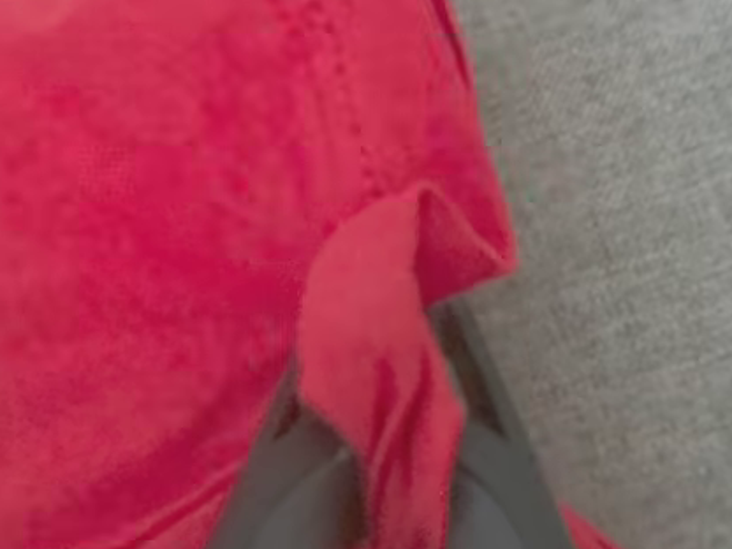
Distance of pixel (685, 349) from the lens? 10.7 cm
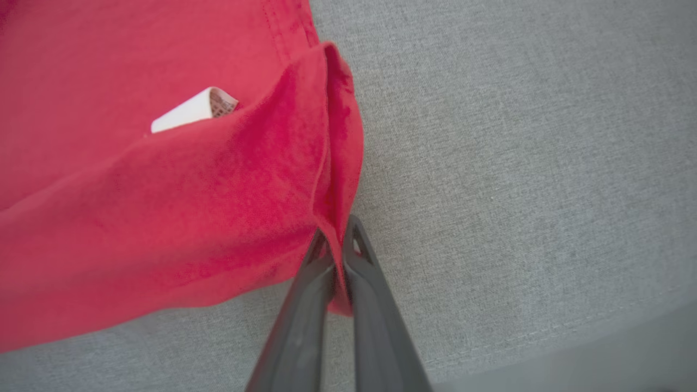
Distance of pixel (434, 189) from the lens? 13.4 cm
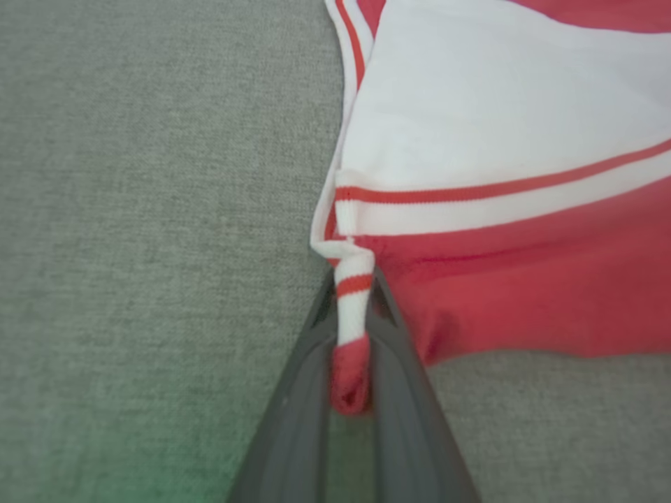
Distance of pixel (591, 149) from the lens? 12.0 cm
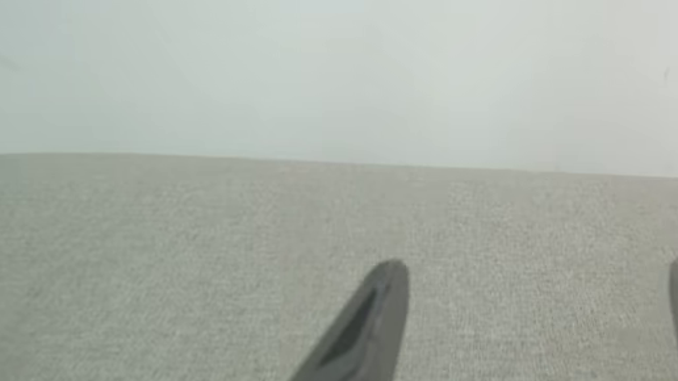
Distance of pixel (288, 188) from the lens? 39.0 cm
